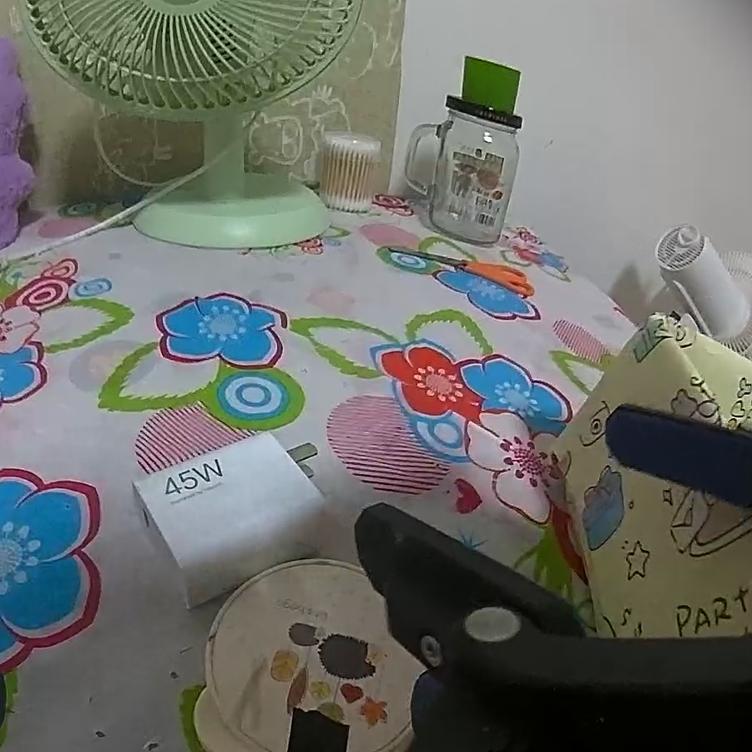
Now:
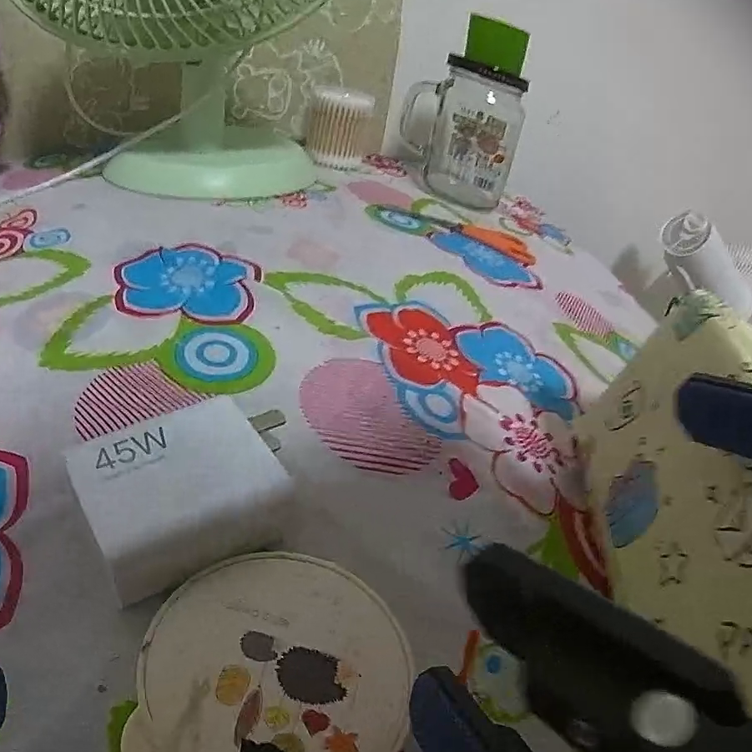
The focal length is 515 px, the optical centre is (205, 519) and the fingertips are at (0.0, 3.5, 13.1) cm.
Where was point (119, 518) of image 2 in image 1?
[186, 536]
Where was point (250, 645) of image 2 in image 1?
[297, 633]
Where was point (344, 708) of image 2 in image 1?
[374, 681]
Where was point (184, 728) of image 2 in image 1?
[246, 702]
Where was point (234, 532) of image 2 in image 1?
[281, 545]
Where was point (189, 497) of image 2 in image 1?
[242, 517]
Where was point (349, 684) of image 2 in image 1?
[377, 663]
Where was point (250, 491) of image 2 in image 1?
[292, 510]
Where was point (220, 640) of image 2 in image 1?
[273, 630]
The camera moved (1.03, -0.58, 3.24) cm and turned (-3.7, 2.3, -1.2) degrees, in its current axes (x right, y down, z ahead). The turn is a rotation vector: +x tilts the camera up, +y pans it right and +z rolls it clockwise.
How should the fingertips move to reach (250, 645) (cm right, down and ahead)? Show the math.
Same point in image 1: (297, 633)
Lens distortion: small
With the camera's turn undone = (297, 633) rotated by (3.7, -2.3, 1.2) degrees = (273, 600)
Parallax in y = 600 - 645 = -45 px
Pixels from centre = 600 - 519 = 81 px
Depth = (focal length * move down - pixels from centre * move ahead) / parallax = (515 * (-0.58) - 81 * 3.24) / (-45) = (-298.7 - 262.44) / (-45) = -561.14 / (-45) = 12.5 cm
Right of the camera = (x - centre x) * depth / focal length = (250 - 205) * 12.5 / 515 = 1.1 cm
Down from the camera = (y - centre y) * depth / focal length = (645 - 519) * 12.5 / 515 = 3.1 cm
Offset = (right, down, depth) - fingertips = (1.1, 3.1, 12.5) - (0.0, 3.5, 13.1) = (1.1, -0.4, -0.6) cm
Would the fingertips close on that exact spot? yes
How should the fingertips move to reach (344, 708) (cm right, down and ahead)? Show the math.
Same point in image 1: (374, 681)
Lens distortion: large, but it mostly cancels out here
With the camera's turn undone = (374, 681) rotated by (3.7, -2.3, 1.2) degrees = (346, 647)
Parallax in y = 647 - 708 = -61 px
Pixels from centre = 647 - 519 = 128 px
Depth = (focal length * move down - pixels from centre * move ahead) / parallax = (515 * (-0.58) - 128 * 3.24) / (-61) = (-298.7 - 414.72) / (-61) = -713.42 / (-61) = 11.7 cm
Right of the camera: about 3.4 cm
Down from the camera: about 4.6 cm
Offset = (right, down, depth) - fingertips = (3.4, 4.6, 11.7) - (0.0, 3.5, 13.1) = (3.4, 1.1, -1.4) cm
Would the fingertips close on that exact spot? maybe
